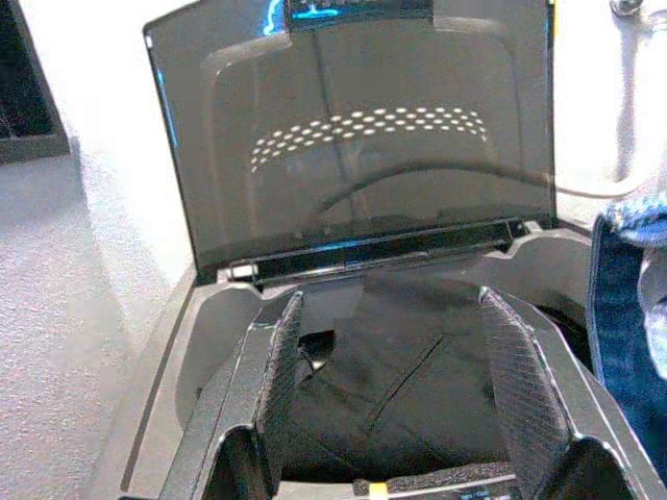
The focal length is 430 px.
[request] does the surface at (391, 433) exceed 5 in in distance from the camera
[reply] Yes
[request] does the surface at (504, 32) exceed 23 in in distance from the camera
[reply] No
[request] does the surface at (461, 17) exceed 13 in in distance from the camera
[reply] Yes
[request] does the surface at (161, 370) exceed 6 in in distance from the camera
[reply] Yes
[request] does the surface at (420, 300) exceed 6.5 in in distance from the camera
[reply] Yes
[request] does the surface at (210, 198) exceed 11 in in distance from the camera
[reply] Yes
